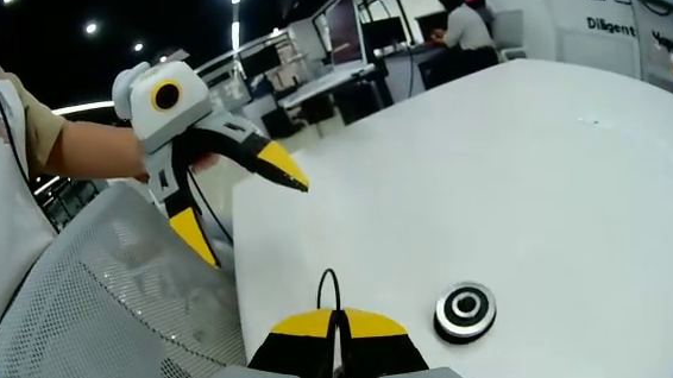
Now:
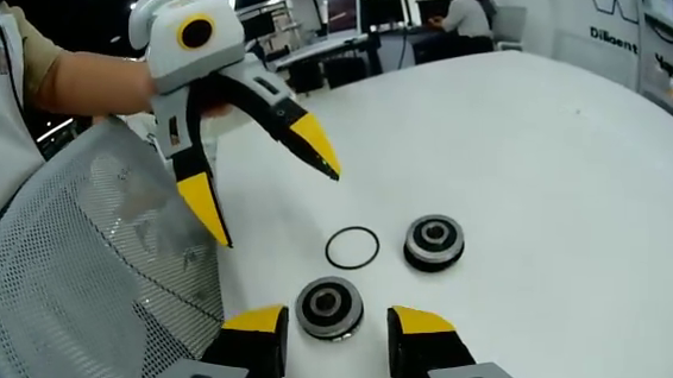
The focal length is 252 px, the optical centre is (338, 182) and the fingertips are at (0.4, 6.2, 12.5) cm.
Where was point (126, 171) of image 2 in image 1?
[137, 233]
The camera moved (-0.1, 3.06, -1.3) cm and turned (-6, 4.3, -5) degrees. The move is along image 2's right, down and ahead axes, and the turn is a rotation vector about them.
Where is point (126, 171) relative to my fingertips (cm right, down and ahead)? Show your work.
Match in image 1: (137, 233)
Lens distortion: too large to triangulate
Estimated depth ≈ 19.8 cm
Right of the camera ≈ -22.6 cm
Down from the camera ≈ -1.2 cm
From the fingertips = (right, down, depth) − fingertips = (-22.6, -1.2, 19.8) − (0.4, 6.2, 12.5) = (-23.0, -7.4, 7.3) cm
Between the fingers? no
